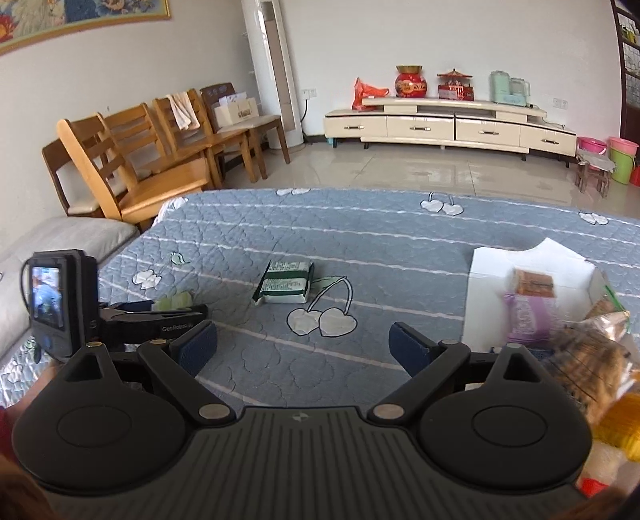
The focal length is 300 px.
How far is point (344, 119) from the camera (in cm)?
232.2
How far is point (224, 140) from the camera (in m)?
1.655
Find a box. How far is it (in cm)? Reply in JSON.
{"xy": [230, 114], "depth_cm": 193.6}
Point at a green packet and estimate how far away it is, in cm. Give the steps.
Location: (285, 282)
Edges: (259, 283), (311, 283)
Span in the image = 311 − 259 = 52 px
Real span ≈ 5.2 cm
Depth = focal length × real span / span in the image = 300 × 5.2 / 52 = 30.0 cm
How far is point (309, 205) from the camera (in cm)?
44.7
